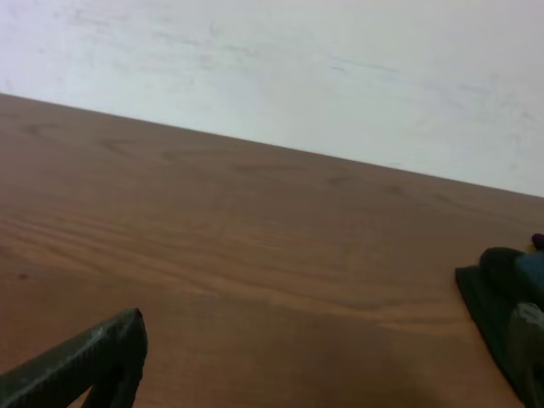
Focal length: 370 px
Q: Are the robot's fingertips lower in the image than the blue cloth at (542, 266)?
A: Yes.
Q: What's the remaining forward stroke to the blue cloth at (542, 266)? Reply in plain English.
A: About 267 millimeters along the axis.
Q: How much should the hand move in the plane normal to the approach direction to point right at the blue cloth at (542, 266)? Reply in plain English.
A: Shift 240 millimeters to the right and 161 millimeters down.
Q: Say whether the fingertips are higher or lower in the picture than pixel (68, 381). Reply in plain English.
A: The fingertips are higher in the picture.
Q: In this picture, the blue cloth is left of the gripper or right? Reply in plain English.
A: Right.
